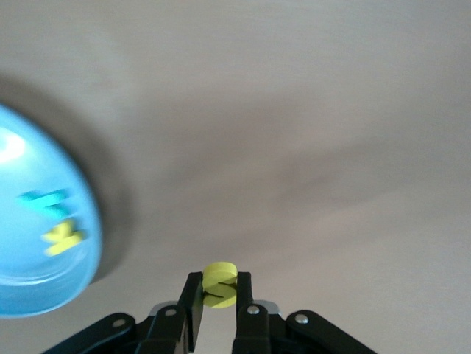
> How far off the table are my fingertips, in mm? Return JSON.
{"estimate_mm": 76}
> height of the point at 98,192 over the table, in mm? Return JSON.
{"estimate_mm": 0}
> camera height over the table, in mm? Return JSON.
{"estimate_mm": 201}
